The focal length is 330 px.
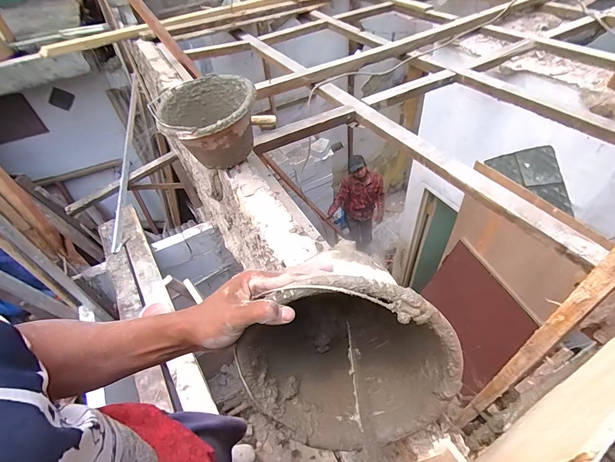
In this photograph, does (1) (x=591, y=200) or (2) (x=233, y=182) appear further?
(1) (x=591, y=200)

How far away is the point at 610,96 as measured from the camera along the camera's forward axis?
120.9cm

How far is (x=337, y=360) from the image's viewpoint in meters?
0.509

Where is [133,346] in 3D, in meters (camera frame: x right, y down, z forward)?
(-0.189, 0.126, 0.355)

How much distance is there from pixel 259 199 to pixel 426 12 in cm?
198.4

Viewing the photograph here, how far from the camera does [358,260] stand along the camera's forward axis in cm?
44.8

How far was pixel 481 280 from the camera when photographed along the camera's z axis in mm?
2012

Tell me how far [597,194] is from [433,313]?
156.2 centimetres

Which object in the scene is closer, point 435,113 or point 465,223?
point 435,113

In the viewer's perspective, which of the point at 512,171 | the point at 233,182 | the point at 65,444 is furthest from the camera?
the point at 512,171

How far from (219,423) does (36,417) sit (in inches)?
23.21

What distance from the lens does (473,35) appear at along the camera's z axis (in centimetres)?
171.7

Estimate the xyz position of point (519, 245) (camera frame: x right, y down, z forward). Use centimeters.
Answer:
(120.5, 8.6, 186.6)

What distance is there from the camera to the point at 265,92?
133.2 centimetres

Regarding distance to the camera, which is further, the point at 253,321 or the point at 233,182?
the point at 233,182

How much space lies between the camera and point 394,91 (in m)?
1.272

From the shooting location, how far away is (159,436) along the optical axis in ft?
1.443

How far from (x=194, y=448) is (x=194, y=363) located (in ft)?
3.852

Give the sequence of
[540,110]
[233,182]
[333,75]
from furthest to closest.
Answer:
[333,75], [540,110], [233,182]

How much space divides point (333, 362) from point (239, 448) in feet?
3.340

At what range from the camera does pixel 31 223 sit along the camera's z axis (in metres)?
1.653

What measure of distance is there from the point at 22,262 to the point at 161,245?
2.313 feet

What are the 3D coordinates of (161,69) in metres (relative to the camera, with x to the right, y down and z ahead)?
(-0.678, -0.752, 1.521)
